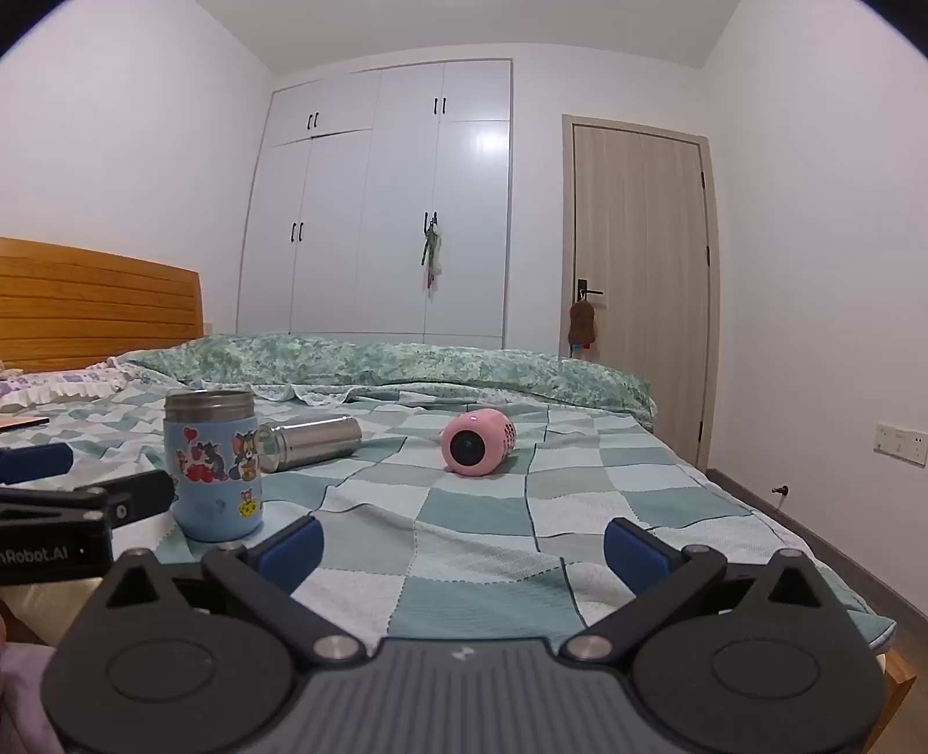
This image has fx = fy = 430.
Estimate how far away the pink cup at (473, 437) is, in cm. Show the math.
Actual size: about 8.0 cm
Opposite edges: (454, 418), (499, 463)
Size in pixels = sqrt((499 - 454)^2 + (463 - 418)^2) = 64 px
Depth = focal length * actual size / size in pixels = 430 * 8.0 / 64 = 53.8 cm
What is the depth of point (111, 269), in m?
1.346
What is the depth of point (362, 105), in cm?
219.2
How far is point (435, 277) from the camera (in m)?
2.290
